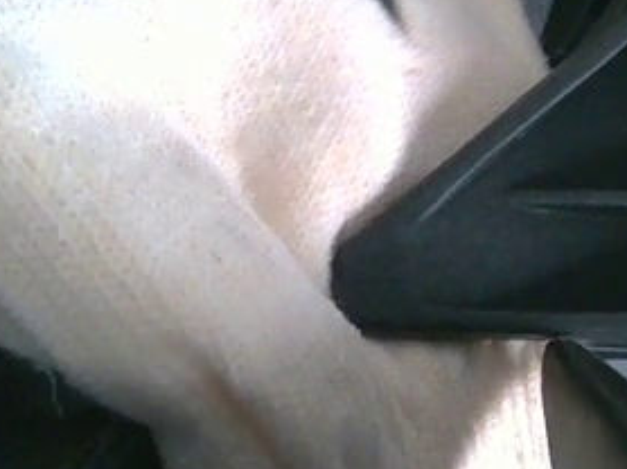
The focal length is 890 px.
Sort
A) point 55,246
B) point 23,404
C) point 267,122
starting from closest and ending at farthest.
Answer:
point 55,246 < point 267,122 < point 23,404

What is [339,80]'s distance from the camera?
5.63 inches

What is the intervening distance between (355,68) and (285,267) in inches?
1.48

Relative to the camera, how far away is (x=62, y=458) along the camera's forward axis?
0.09 m

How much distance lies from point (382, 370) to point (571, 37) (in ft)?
0.29

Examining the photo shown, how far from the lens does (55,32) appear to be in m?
0.12

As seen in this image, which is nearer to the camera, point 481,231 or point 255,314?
point 255,314

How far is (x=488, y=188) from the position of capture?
0.14 metres

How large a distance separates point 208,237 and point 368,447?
40 millimetres

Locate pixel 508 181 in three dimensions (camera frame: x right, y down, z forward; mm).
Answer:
(33, -9, 147)

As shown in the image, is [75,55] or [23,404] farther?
[23,404]

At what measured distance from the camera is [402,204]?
0.465ft

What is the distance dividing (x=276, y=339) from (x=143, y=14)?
0.164 feet

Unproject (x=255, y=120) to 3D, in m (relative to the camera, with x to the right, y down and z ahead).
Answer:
(-0.009, -0.017, 0.136)

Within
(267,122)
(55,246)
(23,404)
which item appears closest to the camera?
(55,246)

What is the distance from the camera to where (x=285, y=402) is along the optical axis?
0.396 feet

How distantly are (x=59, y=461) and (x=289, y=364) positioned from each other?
1.50 inches

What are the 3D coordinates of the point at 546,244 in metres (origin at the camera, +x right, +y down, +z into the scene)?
(0.040, 0.002, 0.147)

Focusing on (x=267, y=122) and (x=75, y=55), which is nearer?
(x=75, y=55)

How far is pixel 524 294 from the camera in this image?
14.4 centimetres

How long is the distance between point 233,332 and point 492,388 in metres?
0.06

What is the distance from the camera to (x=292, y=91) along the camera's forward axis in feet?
0.46

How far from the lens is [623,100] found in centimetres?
15.6
